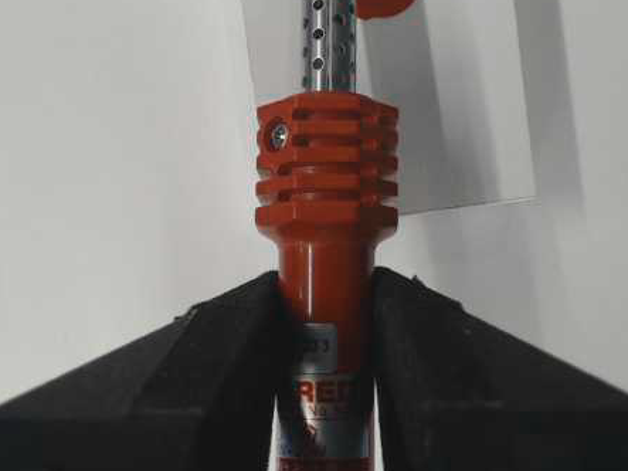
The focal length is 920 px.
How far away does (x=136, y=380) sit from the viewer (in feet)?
0.31

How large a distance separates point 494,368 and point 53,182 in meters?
0.14

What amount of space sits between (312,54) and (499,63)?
49mm

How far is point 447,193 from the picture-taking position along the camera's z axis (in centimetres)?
18.8

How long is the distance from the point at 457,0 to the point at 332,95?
51 millimetres

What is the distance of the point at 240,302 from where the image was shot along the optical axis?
5.15 inches

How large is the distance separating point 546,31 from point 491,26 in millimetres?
23

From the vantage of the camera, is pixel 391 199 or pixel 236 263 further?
pixel 236 263

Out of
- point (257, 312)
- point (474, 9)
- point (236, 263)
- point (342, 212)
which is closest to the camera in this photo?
point (257, 312)

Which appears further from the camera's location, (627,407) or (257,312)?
(257,312)

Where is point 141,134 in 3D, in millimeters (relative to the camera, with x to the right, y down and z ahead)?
(-39, -23, 207)

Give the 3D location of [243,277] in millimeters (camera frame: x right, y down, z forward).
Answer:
(-16, 9, 208)

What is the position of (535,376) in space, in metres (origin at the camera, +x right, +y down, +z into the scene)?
(0.023, 0.014, 0.094)

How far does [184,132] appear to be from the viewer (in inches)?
8.14

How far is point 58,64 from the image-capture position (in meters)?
0.21

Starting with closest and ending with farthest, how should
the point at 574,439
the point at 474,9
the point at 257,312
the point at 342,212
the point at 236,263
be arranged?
the point at 574,439 → the point at 257,312 → the point at 342,212 → the point at 474,9 → the point at 236,263

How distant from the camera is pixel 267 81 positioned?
0.19 m

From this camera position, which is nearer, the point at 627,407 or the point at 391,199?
the point at 627,407

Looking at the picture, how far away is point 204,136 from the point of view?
207 millimetres

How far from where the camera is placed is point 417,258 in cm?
20.7

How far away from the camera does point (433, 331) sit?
0.11 metres

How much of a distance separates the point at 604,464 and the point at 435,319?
46 mm

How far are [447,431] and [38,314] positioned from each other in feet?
0.49
